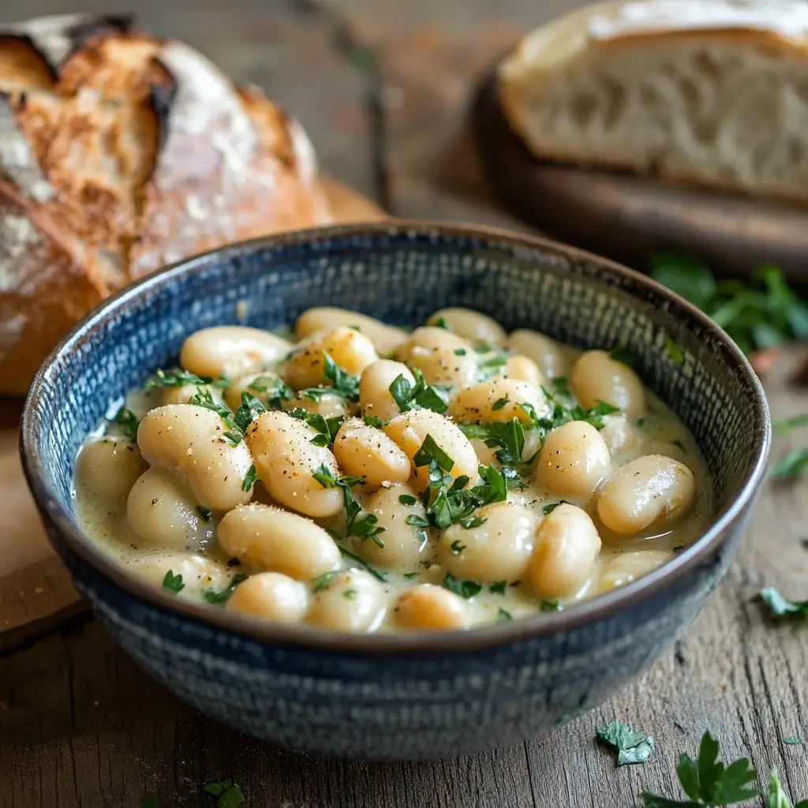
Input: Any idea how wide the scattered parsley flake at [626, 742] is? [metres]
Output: 0.009 m
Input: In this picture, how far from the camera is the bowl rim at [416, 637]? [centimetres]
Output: 31.1 cm
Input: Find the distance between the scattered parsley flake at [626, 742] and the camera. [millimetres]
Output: 380 mm
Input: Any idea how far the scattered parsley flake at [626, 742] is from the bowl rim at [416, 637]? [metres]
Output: 0.091 m
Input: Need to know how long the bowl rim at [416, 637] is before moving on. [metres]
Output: 0.152 m
